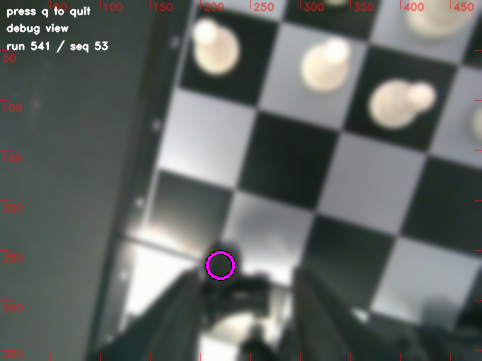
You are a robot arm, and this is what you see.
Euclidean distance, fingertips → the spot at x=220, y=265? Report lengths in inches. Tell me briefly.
The distance from the fingertips to the spot at x=220, y=265 is 0.7 in.
